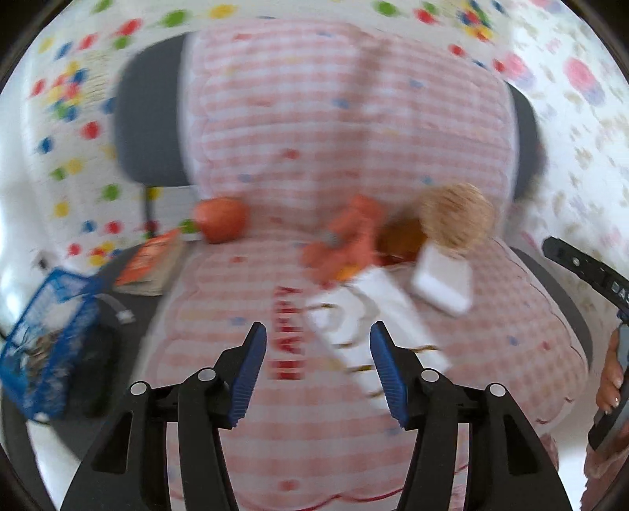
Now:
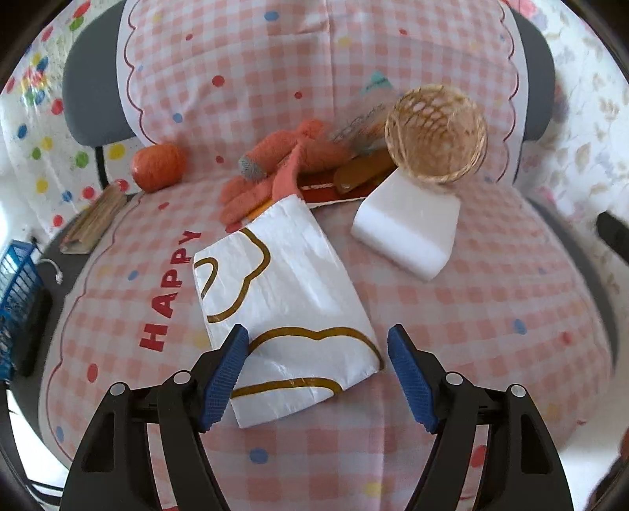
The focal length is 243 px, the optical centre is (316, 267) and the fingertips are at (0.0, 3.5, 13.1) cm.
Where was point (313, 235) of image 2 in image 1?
[396, 293]
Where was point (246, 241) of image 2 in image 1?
[353, 296]
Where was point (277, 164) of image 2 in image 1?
[352, 238]
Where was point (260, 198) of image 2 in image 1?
[341, 263]
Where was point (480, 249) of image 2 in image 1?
[484, 294]
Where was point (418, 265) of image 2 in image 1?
[452, 308]
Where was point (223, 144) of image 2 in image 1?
[283, 207]
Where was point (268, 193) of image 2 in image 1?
[347, 260]
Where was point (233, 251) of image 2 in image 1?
[348, 305]
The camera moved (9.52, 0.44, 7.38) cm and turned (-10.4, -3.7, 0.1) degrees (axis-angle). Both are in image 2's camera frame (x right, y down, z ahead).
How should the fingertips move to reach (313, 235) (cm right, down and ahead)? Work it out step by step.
Match in image 1: (396, 293)
Lens distortion: small
With the camera's turn undone = (396, 293) rotated by (10.4, 3.7, -0.1) degrees = (414, 249)
Shift in x = 414 − 313 = 101 px
Pixels from centre = 414 − 316 = 98 px
Depth = (focal length × move right − pixels from centre × move ahead) / shift = (243 × 9.52 − 98 × 7.38) / 101 = (2313.36 − 723.24) / 101 = 1590.12 / 101 = 15.7 cm
Right of the camera = (x − centre x) × depth / focal length = (313 − 316) × 15.7 / 243 = -0.2 cm
Down from the camera = (y − centre y) × depth / focal length = (235 − 267) × 15.7 / 243 = -2.1 cm
Offset = (right, down, depth) − fingertips = (-0.2, -2.1, 15.7) − (0.0, 3.5, 13.1) = (-0.2, -5.6, 2.6) cm
Would closing now pinch that exact spot? no
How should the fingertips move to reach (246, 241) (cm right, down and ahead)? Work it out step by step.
Match in image 1: (353, 296)
Lens distortion: small
With the camera's turn undone = (353, 296) rotated by (10.4, 3.7, -0.1) degrees = (369, 252)
Shift in x = 369 − 246 = 123 px
Pixels from centre = 369 − 316 = 53 px
Depth = (focal length × move right − pixels from centre × move ahead) / shift = (243 × 9.52 − 53 × 7.38) / 123 = (2313.36 − 391.14) / 123 = 1922.22 / 123 = 15.6 cm
Right of the camera = (x − centre x) × depth / focal length = (246 − 316) × 15.6 / 243 = -4.5 cm
Down from the camera = (y − centre y) × depth / focal length = (241 − 267) × 15.6 / 243 = -1.7 cm
Offset = (right, down, depth) − fingertips = (-4.5, -1.7, 15.6) − (0.0, 3.5, 13.1) = (-4.5, -5.2, 2.5) cm
Would closing now pinch that exact spot? no
